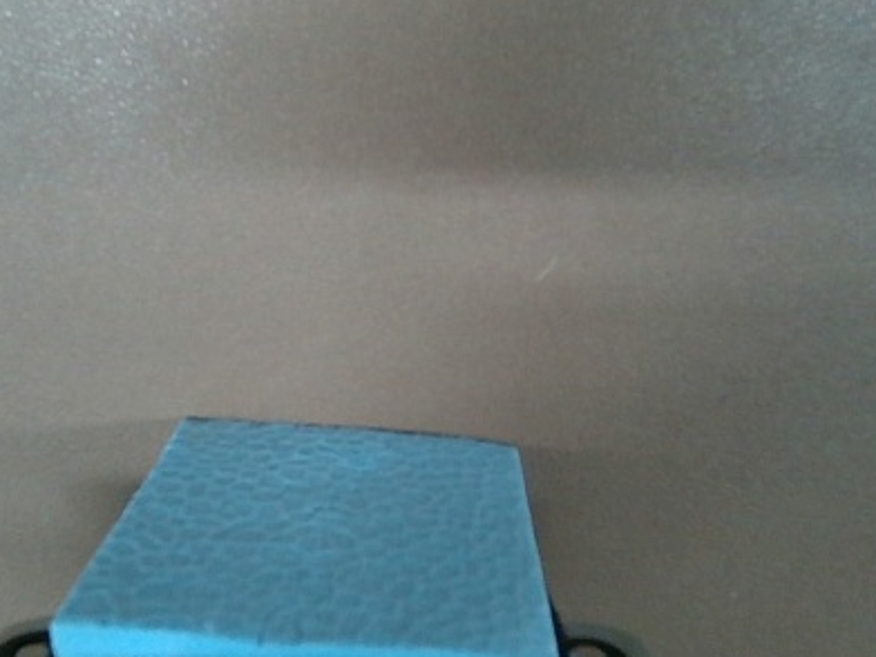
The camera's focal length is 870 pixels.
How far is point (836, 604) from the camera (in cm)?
15.5
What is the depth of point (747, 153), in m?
0.136
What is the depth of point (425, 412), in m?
0.148
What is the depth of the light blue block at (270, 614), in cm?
10.7
